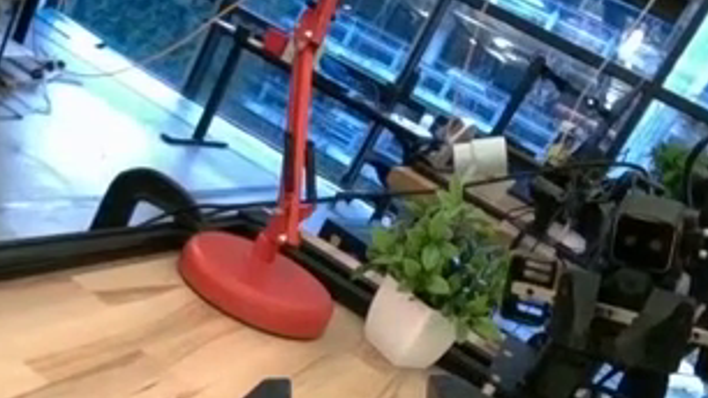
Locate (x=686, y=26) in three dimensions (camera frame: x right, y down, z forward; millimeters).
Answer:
(1862, -957, 4493)

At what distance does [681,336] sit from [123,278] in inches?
16.41

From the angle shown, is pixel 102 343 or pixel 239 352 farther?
pixel 239 352

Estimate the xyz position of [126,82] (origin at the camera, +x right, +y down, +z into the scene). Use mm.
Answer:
(-1535, -775, 5032)

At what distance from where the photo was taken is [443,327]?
2.226ft

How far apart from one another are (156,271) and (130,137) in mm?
4110

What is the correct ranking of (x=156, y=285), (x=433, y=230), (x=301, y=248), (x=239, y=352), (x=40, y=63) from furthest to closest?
1. (x=40, y=63)
2. (x=301, y=248)
3. (x=433, y=230)
4. (x=156, y=285)
5. (x=239, y=352)

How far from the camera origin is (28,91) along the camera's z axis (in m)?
4.304

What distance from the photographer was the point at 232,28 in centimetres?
484.2

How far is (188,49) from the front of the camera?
4.928 meters

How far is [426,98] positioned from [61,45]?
2.449 m

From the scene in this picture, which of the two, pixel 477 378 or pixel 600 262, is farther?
pixel 477 378

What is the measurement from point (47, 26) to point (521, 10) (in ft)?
10.053

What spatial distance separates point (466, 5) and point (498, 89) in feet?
1.724

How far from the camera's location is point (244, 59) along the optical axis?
4932mm

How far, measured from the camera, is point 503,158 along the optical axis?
7.633 ft

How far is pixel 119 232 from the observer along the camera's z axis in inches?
24.63

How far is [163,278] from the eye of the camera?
0.619 metres

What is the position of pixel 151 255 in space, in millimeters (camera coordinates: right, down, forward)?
(-181, 51, 656)

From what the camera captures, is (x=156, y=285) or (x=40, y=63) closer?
(x=156, y=285)

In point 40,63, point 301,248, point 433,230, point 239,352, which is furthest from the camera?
point 40,63

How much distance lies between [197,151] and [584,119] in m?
2.372

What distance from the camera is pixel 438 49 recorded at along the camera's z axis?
15.319ft
